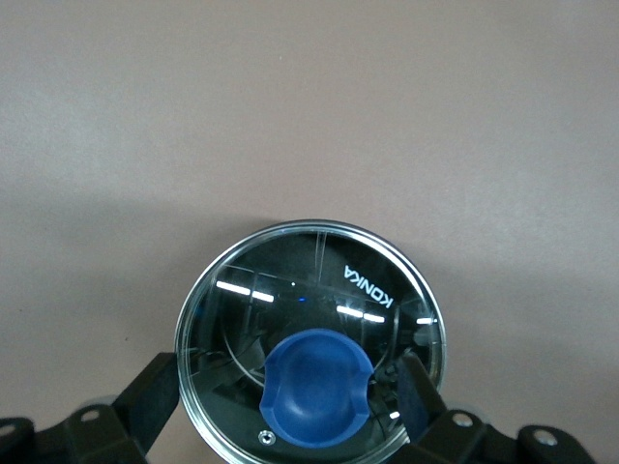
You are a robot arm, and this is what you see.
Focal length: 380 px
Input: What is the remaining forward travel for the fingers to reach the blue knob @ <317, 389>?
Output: 0.023 m
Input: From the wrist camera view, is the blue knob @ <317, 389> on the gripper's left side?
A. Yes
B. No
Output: B
